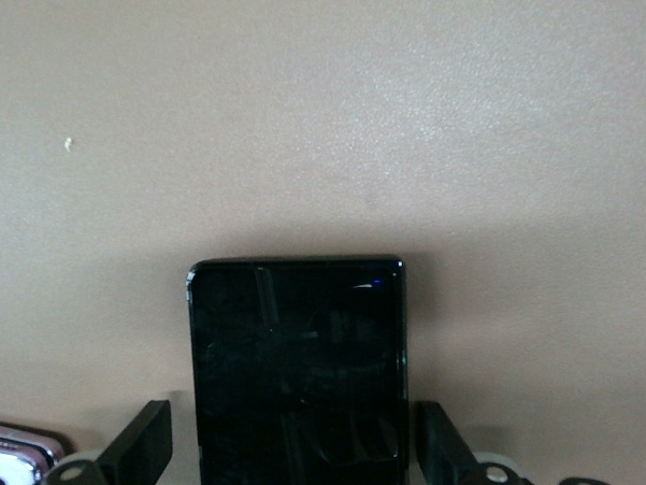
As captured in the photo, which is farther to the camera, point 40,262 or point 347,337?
point 40,262

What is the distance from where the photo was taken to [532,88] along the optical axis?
12.2 cm

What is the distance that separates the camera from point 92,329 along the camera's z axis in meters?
0.151

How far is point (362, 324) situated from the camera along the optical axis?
124mm

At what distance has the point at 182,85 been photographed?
0.450 ft

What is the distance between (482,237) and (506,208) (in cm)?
1.1

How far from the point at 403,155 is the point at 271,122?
0.142ft

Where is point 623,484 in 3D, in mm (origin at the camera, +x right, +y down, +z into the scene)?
(95, 76, 129)

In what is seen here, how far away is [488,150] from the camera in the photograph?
0.126m

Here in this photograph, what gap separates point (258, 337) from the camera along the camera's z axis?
0.417 ft

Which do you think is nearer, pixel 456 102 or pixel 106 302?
pixel 456 102

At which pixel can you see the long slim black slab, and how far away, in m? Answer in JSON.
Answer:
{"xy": [297, 377], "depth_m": 0.127}

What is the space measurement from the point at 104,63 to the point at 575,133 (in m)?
0.151

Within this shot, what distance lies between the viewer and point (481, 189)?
12.7cm

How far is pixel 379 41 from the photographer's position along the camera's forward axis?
0.127 metres

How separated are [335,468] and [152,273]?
0.089 metres

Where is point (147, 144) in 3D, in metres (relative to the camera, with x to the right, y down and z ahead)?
(-0.059, -0.033, 0.141)
